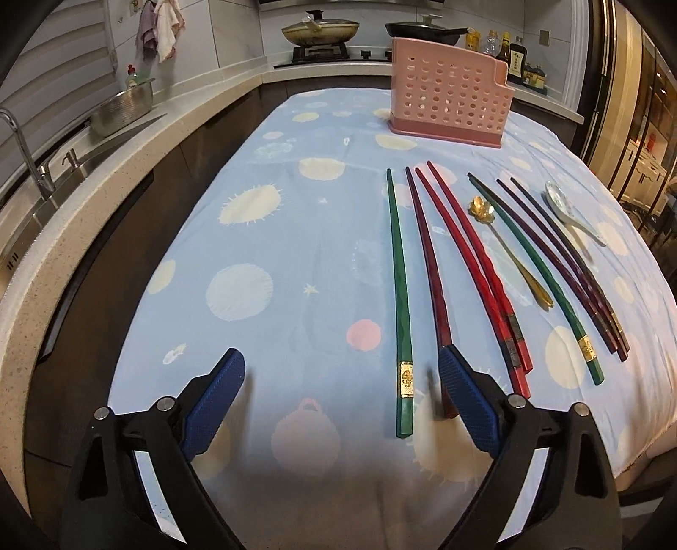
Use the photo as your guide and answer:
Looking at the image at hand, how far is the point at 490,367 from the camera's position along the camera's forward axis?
125 mm

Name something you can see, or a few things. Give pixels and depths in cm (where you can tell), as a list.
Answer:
- dark red chopstick (428,253): 17.8 cm
- sink counter (63,202)
- gold spoon (507,249): 18.3 cm
- blue patterned cloth (295,236): 19.5 cm
- white ceramic spoon (567,207)
- pink perforated holder (448,97): 27.0 cm

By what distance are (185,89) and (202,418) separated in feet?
3.386

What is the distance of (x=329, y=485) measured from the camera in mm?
93

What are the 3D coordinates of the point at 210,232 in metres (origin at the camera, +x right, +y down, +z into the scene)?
(-0.112, -0.036, 0.205)

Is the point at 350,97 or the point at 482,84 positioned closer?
the point at 482,84

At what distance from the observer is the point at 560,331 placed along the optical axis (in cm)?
13.3

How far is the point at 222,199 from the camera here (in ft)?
0.777

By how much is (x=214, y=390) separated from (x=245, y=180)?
0.766 ft

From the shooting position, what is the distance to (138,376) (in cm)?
12.5

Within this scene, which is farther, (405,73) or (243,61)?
(243,61)

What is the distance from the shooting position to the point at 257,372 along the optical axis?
5.17 inches

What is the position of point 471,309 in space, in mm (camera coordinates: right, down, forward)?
(84, 22, 150)

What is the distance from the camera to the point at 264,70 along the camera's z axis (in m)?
0.696

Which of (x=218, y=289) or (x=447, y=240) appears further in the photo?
(x=447, y=240)

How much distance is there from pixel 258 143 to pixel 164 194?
0.176 metres

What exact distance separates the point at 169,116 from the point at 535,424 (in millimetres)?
604

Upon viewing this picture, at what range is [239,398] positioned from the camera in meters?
0.121
